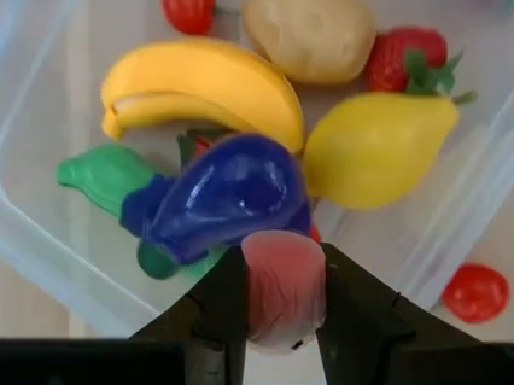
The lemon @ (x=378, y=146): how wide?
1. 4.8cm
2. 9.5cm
1
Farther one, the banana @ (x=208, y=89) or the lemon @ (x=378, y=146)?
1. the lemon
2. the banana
2
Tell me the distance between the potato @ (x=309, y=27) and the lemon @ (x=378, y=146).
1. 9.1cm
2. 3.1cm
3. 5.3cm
3
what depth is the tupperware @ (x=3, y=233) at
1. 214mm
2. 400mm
1
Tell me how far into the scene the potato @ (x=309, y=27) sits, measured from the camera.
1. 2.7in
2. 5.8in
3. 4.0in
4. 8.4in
2
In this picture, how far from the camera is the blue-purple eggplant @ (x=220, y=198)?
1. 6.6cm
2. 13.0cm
2
